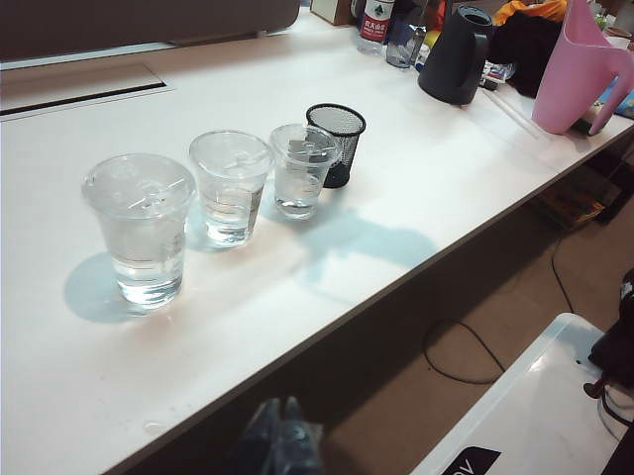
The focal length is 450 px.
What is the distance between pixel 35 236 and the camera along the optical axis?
1.731 ft

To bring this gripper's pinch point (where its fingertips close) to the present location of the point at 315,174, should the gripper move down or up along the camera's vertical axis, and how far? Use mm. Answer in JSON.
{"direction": "up", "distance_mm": 121}

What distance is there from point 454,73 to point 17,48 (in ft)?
2.73

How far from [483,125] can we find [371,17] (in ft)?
1.27

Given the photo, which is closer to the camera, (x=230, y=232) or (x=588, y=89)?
(x=230, y=232)

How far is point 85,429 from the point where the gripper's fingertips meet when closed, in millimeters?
378

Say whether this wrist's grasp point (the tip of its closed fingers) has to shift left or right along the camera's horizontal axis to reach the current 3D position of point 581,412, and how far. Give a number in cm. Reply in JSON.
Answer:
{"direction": "right", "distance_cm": 30.6}

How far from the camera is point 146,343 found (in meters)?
0.46

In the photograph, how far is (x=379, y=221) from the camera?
677 millimetres

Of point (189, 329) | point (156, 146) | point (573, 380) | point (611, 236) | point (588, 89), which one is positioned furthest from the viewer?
point (611, 236)

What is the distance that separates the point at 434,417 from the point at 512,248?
0.94 metres

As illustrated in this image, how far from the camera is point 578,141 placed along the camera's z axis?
1030mm

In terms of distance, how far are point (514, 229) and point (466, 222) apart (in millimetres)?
1474

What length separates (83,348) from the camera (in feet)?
1.45

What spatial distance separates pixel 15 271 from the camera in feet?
1.60

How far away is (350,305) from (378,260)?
94 millimetres

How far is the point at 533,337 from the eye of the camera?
1.60m

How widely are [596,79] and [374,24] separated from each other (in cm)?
51.0

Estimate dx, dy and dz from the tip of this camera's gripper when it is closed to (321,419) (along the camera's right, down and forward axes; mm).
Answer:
(-2, 453, 1131)

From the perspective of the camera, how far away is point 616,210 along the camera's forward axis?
87.42 inches

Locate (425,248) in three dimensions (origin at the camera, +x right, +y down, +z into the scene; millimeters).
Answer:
(145, 15, 653)

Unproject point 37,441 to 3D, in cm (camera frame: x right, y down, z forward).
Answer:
(-24.1, 17.0, 37.5)

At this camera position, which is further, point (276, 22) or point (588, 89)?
point (276, 22)

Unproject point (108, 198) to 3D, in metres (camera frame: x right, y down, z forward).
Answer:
(-0.189, -0.035, 0.392)

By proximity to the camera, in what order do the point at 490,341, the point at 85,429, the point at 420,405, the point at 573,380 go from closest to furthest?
the point at 85,429 → the point at 573,380 → the point at 420,405 → the point at 490,341

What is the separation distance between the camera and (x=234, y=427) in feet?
3.75

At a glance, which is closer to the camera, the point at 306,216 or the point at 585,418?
the point at 585,418
